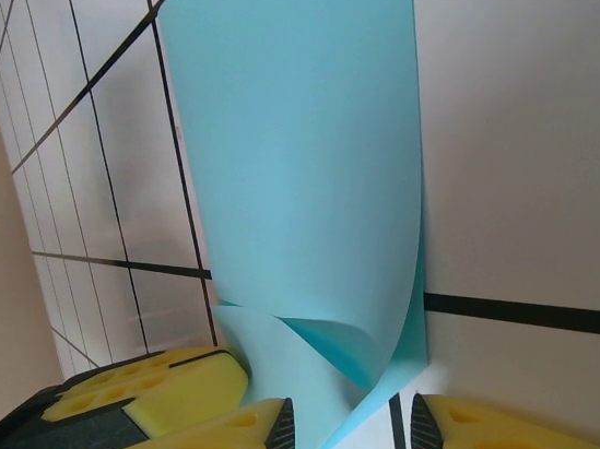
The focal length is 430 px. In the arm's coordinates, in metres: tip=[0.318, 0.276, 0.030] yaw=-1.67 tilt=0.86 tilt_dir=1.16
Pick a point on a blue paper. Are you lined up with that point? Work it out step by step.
Blue paper: at (296, 82)
Where the gripper would land if it went straight down: (403, 390)
Offset right in the picture ≈ -0.033 m
Offset up in the picture ≈ 0.074 m
Picture right, in the arm's axes = (cos(yaw), sin(yaw)) = (cos(-1.67), sin(-1.67)) = (-0.099, -0.995)
Picture up, in the arm's axes = (-sin(yaw), cos(yaw)) = (0.995, -0.099)
Move = offset right × picture right + offset up × picture up = -0.033 × (-0.099, -0.995) + 0.074 × (0.995, -0.099) = (0.077, 0.026) m
Goal = tip + move = (0.318, 0.276) + (0.077, 0.026) = (0.395, 0.302) m
Length of the move = √(0.077² + 0.026²) = 0.081 m
Lined up (within 0.02 m)? 0.081 ≥ 0.02, so no
